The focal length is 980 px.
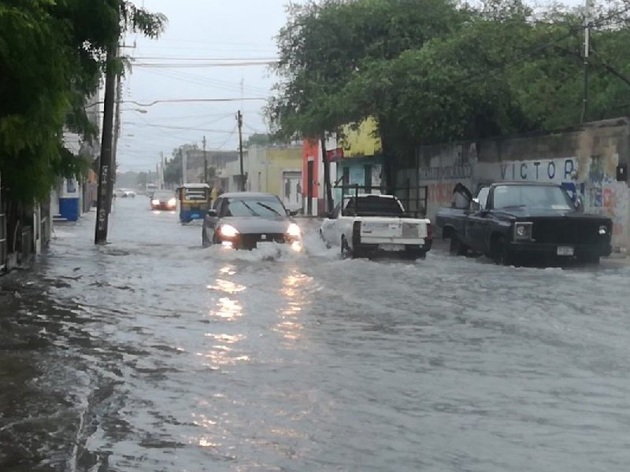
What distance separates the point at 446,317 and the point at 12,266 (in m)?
8.96

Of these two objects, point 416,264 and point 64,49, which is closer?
point 64,49

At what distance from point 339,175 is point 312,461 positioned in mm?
45481

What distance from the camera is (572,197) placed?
26.3m

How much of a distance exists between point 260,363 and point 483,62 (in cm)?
2288

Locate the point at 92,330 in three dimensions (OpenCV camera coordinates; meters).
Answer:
(-2.62, 1.12, 11.57)

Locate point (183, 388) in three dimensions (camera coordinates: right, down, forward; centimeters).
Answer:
(-113, 130, 841)

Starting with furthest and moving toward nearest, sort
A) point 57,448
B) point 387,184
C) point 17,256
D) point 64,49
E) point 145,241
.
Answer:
point 387,184 > point 145,241 > point 17,256 > point 64,49 > point 57,448

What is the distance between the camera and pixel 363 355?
10.1m

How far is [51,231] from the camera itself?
29.8m

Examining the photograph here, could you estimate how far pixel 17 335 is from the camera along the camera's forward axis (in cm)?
1100

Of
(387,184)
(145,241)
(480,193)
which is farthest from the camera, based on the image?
(387,184)

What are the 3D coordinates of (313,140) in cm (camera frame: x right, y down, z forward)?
(-4, -358, 3681)

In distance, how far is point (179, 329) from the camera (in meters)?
11.7

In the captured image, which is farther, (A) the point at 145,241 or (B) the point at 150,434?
(A) the point at 145,241

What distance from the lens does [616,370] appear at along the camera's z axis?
367 inches

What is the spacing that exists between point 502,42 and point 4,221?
59.1ft

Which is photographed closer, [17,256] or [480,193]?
[17,256]

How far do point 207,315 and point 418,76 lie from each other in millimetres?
18031

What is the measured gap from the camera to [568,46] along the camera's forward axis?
29.5 meters

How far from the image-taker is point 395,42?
33.6 m

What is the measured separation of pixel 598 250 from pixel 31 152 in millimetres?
11685

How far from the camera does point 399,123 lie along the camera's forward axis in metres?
32.2
